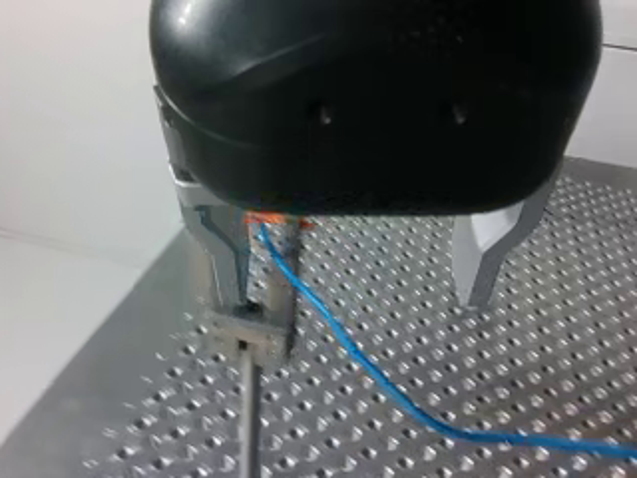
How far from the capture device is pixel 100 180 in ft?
4.631

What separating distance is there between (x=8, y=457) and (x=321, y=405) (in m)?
0.165

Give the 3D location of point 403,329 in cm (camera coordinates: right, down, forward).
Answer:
(5.7, 6.2, 41.1)

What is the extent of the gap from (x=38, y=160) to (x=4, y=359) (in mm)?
475

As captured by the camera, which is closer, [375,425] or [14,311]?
[375,425]

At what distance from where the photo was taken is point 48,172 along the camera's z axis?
4.719ft

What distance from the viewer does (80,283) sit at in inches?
57.47

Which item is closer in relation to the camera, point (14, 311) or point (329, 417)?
point (329, 417)

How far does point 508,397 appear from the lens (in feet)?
1.203

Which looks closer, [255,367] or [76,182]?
[255,367]

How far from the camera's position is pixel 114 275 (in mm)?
1496

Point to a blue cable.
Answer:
[498, 441]

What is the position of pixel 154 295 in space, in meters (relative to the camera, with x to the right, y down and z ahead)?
(-0.114, 0.039, 0.416)

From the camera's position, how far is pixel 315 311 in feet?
1.371

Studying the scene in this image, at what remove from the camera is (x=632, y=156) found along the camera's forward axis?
1048 mm

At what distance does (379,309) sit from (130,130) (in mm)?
1042

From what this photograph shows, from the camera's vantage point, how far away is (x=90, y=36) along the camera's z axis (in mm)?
1228

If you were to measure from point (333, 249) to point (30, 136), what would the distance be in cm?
116.3
